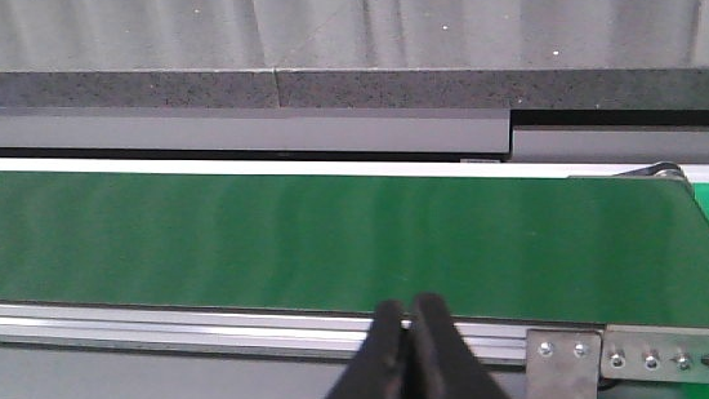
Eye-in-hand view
| the bracket horizontal side vs hand | right |
| gripper advance to level with the bracket | 5.6 inches |
